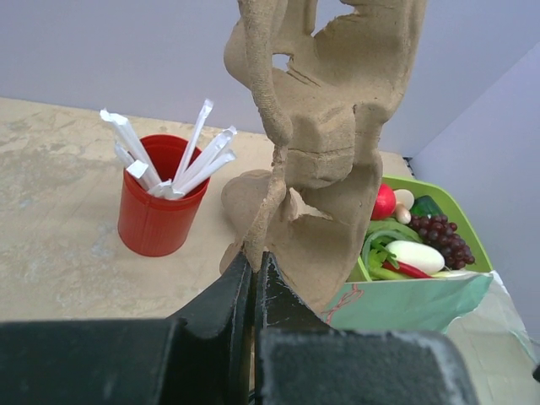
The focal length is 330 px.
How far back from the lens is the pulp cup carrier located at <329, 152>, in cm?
12.8 cm
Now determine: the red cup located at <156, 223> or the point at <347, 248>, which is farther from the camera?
the red cup located at <156, 223>
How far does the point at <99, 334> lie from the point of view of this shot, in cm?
3.2 cm
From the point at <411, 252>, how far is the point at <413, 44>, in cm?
52.1 cm
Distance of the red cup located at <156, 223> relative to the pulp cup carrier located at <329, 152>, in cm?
34.0 cm
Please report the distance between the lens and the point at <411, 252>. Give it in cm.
60.5 cm
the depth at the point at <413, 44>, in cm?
14.6 cm
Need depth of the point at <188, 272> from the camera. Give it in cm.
50.1 cm
